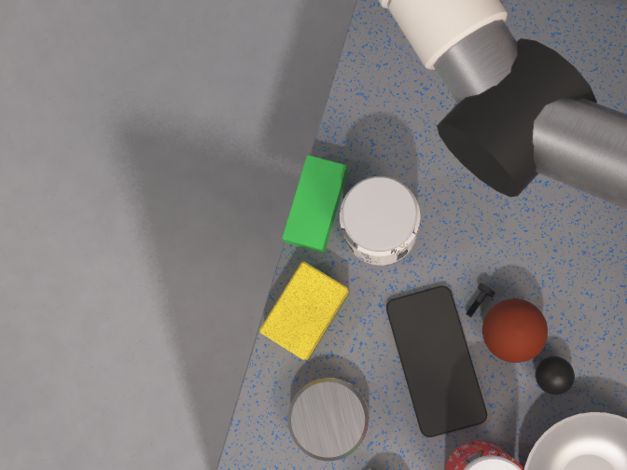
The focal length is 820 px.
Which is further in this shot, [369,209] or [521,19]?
[521,19]

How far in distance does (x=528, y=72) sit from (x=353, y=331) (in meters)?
0.390

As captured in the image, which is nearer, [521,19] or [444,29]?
[444,29]

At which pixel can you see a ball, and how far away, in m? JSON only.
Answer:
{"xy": [554, 375], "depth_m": 0.835}

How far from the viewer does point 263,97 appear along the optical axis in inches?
74.04

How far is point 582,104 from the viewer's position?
23.37 inches

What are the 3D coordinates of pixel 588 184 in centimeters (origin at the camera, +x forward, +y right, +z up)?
(58.8, 19.8, 3.7)

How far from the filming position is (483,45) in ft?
2.010

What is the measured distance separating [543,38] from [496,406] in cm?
41.7

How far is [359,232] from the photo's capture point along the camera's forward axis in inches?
31.93

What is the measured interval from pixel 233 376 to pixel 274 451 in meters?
0.913

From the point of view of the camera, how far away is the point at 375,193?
32.11 inches

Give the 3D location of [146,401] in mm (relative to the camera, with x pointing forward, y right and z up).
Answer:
(1797, -363, -363)

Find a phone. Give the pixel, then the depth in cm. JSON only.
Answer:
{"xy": [436, 362], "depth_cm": 87.8}

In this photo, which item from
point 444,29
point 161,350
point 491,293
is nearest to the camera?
point 444,29

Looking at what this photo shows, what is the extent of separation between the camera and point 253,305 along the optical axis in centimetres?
180.8

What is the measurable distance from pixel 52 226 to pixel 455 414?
1273 millimetres

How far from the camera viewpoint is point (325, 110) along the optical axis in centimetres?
94.2

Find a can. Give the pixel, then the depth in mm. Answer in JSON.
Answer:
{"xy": [328, 419], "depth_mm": 853}

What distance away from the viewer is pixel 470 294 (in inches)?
35.21
